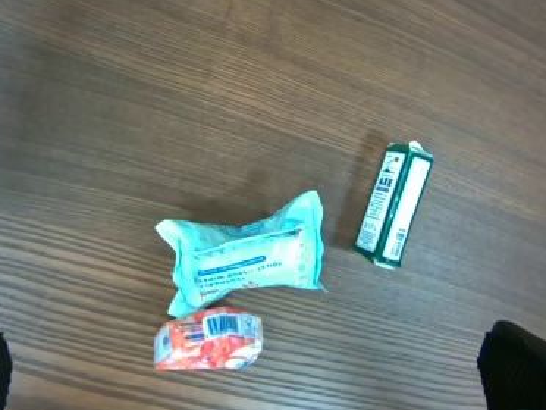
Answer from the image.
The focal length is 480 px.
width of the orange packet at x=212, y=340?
around 4.0 centimetres
